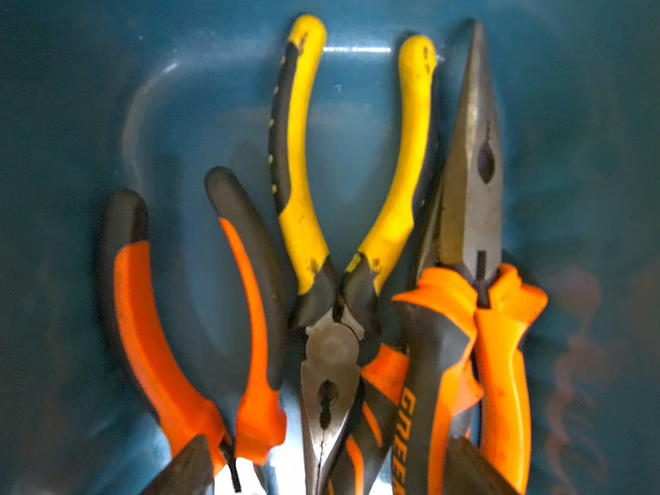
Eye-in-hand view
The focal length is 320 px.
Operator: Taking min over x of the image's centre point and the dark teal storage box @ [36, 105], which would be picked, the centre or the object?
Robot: the object
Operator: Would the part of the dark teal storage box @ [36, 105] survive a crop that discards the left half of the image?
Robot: no
